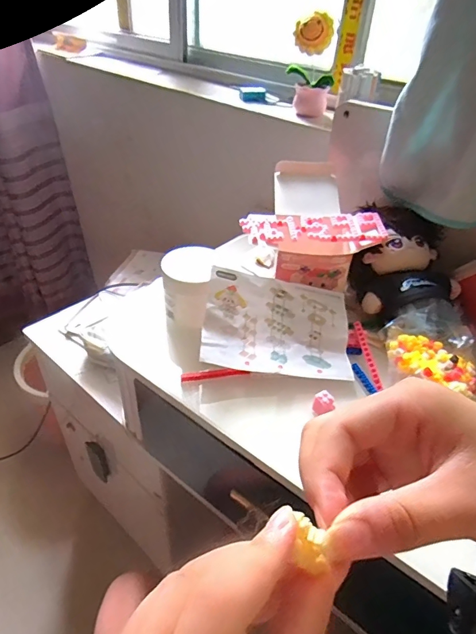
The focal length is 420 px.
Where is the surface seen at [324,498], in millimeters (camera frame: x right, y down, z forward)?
(33, 69, 158)

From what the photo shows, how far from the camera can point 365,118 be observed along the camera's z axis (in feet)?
1.827

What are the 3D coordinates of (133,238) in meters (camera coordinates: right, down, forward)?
(-0.291, -0.219, 1.163)

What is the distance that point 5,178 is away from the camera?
1.136 meters

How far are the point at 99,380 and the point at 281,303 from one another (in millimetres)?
358

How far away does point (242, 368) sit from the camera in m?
0.435

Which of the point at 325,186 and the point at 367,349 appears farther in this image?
the point at 325,186

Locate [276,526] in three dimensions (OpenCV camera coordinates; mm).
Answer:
(14, 74, 147)

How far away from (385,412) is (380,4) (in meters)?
1.289

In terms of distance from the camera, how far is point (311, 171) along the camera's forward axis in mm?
607

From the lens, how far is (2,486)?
1122 mm

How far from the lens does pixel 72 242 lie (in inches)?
52.45

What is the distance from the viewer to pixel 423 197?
54.4 centimetres

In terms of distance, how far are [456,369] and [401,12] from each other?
108.5cm

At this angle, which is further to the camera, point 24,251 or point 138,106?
point 24,251

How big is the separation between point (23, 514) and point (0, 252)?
29.80 inches

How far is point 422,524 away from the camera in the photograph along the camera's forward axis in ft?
0.488

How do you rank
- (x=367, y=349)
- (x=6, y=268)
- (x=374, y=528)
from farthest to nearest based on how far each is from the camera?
(x=6, y=268), (x=367, y=349), (x=374, y=528)

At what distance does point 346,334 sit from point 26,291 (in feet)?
3.945

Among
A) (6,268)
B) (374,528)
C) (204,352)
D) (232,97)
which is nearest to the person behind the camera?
(374,528)

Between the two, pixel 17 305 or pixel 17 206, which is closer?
pixel 17 206

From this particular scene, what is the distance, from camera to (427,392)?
0.180m

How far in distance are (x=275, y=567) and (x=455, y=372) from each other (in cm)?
33.4
